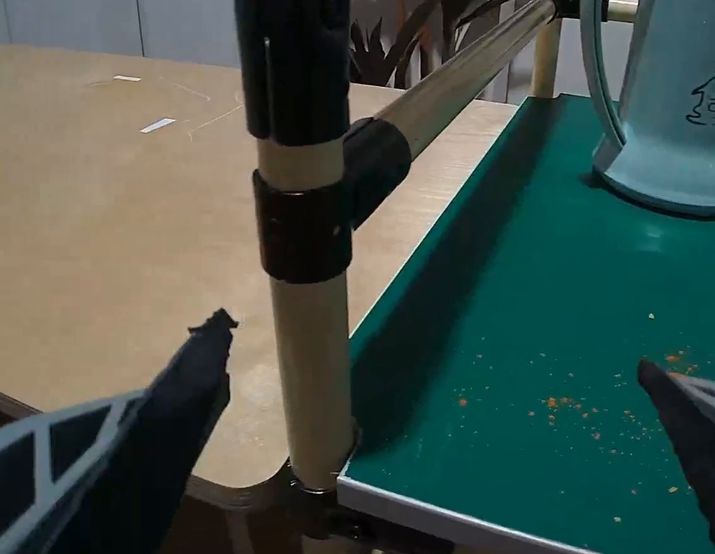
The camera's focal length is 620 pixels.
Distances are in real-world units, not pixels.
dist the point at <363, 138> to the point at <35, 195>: 41.9 cm
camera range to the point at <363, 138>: 23.1 cm
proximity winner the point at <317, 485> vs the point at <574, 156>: the point at <317, 485>
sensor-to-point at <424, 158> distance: 59.3 cm
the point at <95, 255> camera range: 45.4 cm
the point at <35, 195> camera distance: 54.1 cm
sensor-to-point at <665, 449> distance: 25.3 cm
